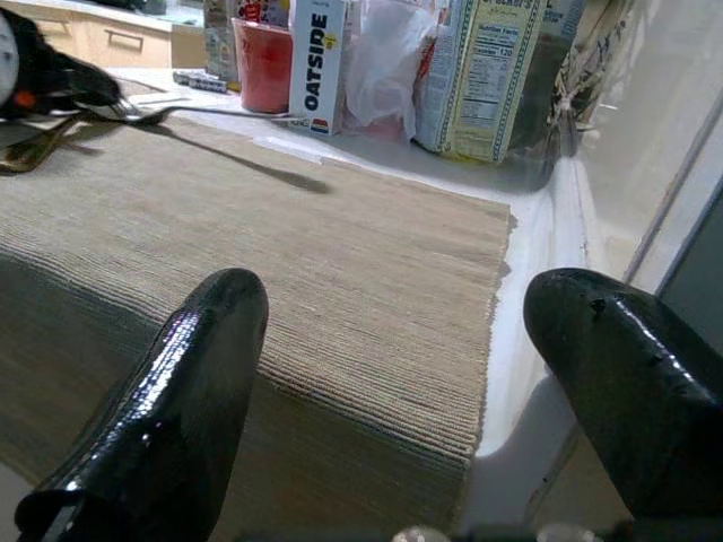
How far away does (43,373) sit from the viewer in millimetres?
180

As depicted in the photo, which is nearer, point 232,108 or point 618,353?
point 618,353

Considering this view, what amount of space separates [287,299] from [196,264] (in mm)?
41

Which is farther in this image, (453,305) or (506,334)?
(453,305)

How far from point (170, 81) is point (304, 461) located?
22.33 inches

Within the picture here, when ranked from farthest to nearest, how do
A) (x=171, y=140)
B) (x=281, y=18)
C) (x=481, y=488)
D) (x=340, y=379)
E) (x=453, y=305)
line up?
(x=281, y=18), (x=171, y=140), (x=453, y=305), (x=340, y=379), (x=481, y=488)

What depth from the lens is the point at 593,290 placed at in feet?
0.26

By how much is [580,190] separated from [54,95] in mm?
339

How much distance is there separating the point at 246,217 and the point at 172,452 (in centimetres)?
17.4

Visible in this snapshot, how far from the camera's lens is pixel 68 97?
0.32m

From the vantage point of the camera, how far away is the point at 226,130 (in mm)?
380

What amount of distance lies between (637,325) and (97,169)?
0.27 meters

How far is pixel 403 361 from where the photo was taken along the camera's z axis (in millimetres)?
140

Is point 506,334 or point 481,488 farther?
point 506,334

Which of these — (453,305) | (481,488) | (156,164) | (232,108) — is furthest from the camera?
(232,108)

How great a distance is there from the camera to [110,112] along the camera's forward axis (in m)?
0.34

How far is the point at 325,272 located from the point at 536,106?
1.184ft

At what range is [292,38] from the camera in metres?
0.43

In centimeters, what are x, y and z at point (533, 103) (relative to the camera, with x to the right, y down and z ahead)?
(17.0, -16.0, 44.4)

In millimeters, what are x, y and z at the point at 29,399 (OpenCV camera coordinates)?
(-146, 59, 201)

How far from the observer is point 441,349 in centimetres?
14.9

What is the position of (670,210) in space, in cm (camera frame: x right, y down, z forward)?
(5.8, -1.0, 8.5)

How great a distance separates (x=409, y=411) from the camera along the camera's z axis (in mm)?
121
